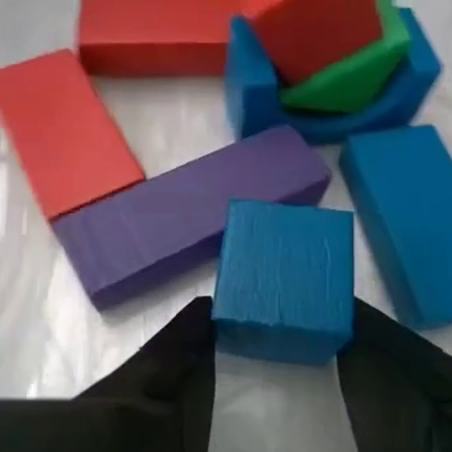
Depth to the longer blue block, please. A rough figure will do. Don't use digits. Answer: One hundred nineteen millimetres.
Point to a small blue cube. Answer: column 284, row 279
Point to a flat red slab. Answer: column 60, row 130
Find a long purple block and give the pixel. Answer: column 191, row 212
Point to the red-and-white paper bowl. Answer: Can't see any red-and-white paper bowl.
